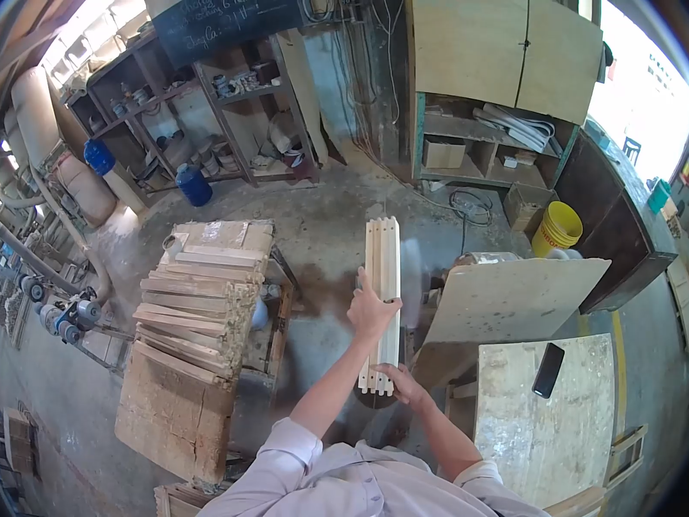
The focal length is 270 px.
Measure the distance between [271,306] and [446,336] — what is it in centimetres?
93.3

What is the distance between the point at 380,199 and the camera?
6.608 ft

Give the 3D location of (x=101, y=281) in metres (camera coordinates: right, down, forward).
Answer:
(-2.135, 0.198, 1.600)

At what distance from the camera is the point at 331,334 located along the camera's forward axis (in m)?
1.511

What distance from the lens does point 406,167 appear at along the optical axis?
83.74 inches

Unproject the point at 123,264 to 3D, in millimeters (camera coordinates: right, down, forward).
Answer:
(-2263, 57, 2032)

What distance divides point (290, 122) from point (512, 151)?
1.889 meters

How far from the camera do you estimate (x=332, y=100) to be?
6.634ft

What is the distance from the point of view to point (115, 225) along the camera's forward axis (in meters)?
2.389

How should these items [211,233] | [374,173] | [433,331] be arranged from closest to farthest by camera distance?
[433,331], [211,233], [374,173]

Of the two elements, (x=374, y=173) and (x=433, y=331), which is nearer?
(x=433, y=331)

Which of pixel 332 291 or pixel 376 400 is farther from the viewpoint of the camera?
pixel 332 291

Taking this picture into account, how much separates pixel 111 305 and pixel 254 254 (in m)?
2.051

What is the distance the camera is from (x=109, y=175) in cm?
193.6

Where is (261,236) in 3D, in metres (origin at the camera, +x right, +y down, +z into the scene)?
(-0.335, -0.088, 1.038)

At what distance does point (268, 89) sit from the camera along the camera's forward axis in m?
1.605

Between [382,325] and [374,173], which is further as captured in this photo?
[374,173]

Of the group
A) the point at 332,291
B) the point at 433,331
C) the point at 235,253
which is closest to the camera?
the point at 433,331

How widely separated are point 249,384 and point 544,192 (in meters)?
2.489

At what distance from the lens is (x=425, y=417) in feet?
1.502

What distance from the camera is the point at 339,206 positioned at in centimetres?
205.0

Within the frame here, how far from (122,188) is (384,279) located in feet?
10.335

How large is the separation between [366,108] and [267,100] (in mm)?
857
